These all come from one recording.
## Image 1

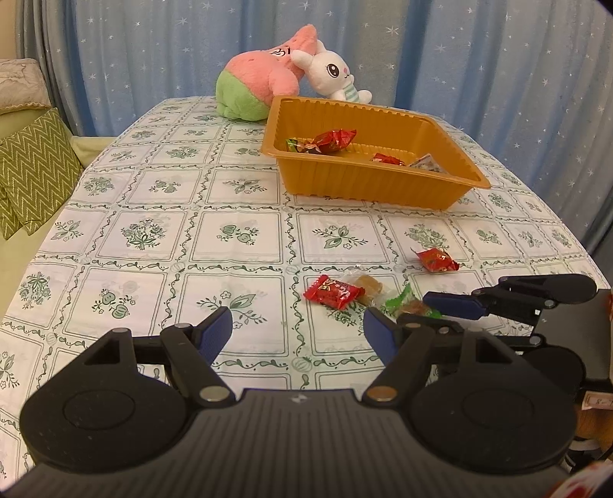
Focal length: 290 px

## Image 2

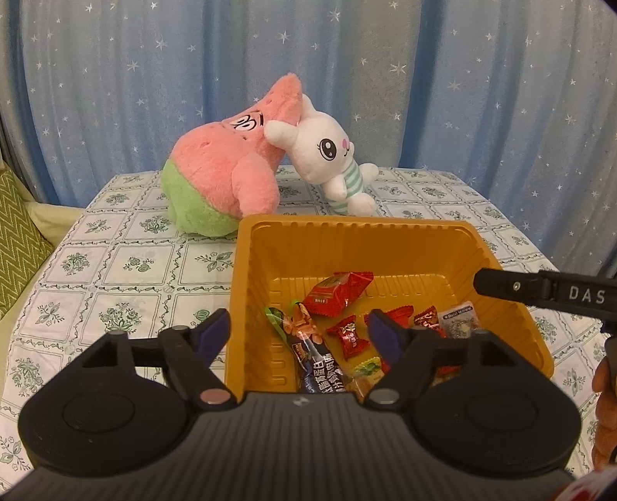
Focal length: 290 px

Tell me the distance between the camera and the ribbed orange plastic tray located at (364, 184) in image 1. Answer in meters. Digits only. 0.301
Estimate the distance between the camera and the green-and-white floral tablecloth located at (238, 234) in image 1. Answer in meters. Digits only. 0.269
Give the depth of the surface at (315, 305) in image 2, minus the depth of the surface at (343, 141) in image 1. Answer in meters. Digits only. -0.135
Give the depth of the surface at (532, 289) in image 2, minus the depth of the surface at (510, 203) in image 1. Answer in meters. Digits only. -0.243
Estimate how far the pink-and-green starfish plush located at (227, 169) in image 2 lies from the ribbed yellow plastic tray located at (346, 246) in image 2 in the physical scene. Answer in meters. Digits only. 0.154
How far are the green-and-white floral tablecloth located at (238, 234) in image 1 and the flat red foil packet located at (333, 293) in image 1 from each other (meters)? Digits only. 0.112
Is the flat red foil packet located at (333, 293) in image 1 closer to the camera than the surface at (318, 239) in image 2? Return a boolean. True
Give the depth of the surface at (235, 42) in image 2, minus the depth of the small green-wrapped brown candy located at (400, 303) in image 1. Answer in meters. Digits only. 0.321
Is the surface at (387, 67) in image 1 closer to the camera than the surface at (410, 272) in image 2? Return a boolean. False
